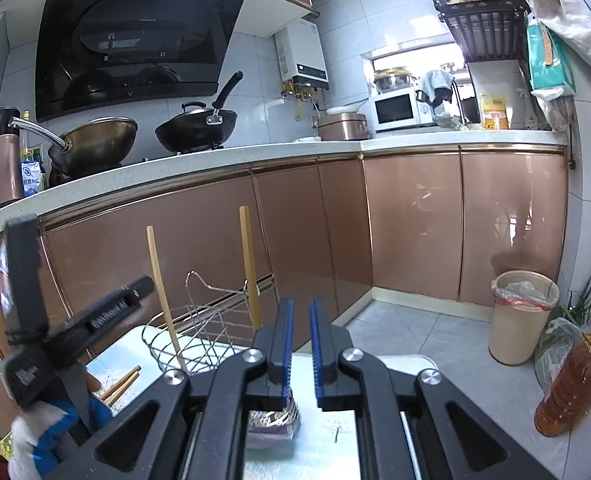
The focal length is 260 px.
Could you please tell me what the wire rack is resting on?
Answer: The pale low table
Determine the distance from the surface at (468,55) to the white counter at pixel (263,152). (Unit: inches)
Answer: about 47.8 in
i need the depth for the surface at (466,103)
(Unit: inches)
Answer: about 42.9 in
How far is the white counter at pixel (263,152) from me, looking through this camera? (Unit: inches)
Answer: about 27.3 in
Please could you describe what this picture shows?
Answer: A two-jawed gripper with blue tips is held over a low table in a tiled kitchen with glossy brown cabinets, cookware and a waste bin.
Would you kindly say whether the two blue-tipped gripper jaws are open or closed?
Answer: The gripper jaws are open.
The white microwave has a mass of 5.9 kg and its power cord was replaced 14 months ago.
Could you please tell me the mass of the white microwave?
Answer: 5.9 kg
